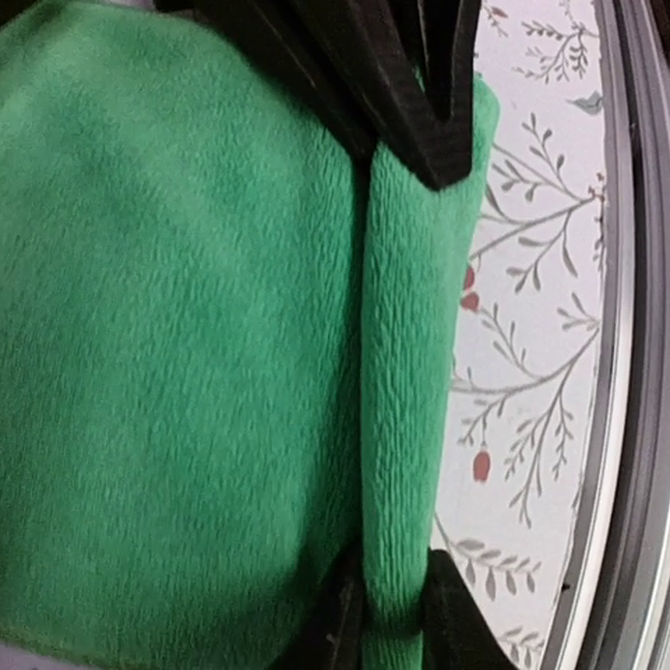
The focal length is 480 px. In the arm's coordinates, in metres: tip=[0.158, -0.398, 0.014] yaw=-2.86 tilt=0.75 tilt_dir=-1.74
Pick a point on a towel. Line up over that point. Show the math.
Towel: pixel (204, 313)
Where the gripper would land: (392, 569)
Error right in the picture ≈ -0.040 m
Error up in the picture ≈ 0.052 m
Picture right, in the arm's axes = (cos(yaw), sin(yaw)) = (cos(-2.86), sin(-2.86)) = (-0.961, -0.278)
Picture up, in the arm's axes = (-sin(yaw), cos(yaw)) = (0.278, -0.961)
Move = error right * picture right + error up * picture up = -0.040 * (-0.961, -0.278) + 0.052 * (0.278, -0.961) = (0.053, -0.039) m
New position = tip + move = (0.158, -0.398) + (0.053, -0.039) = (0.211, -0.437) m
Length of the move = sqrt(0.053^2 + (-0.039)^2) = 0.066 m
Lined up to begin with (within 0.02 m)? 0.066 >= 0.02, so no
